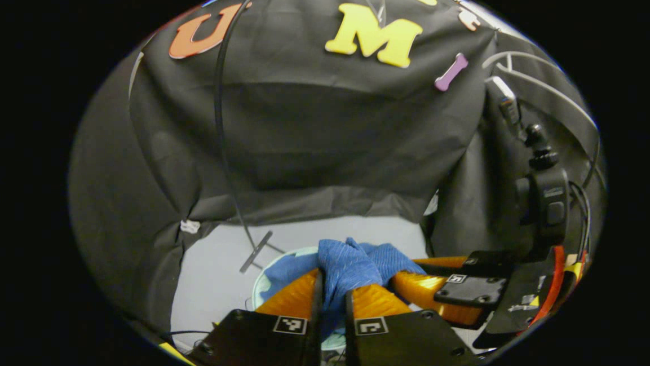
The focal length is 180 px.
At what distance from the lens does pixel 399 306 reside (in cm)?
7.2

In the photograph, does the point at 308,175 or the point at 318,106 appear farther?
the point at 308,175

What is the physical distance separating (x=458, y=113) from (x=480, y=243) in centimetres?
77.1

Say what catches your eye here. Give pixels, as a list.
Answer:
- pale green hamper (260, 279)

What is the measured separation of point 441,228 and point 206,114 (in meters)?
1.32

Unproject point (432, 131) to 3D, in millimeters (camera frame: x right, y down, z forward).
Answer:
(501, -286, 708)

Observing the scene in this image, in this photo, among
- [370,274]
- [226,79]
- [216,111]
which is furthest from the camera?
[226,79]

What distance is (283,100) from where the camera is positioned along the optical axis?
53.6cm

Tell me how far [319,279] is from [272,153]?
62.0cm

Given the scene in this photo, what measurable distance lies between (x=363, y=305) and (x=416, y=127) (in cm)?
80.7

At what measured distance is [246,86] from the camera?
0.47 meters

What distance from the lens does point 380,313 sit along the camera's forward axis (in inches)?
2.69

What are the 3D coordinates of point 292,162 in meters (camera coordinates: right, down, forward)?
(-0.133, -0.093, 0.710)

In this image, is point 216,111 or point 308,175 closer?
point 216,111

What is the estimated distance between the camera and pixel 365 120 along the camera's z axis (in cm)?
64.2

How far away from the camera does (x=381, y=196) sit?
95.0cm

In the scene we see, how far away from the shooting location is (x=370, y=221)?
100.4 cm

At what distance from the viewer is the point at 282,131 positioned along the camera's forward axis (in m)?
0.61
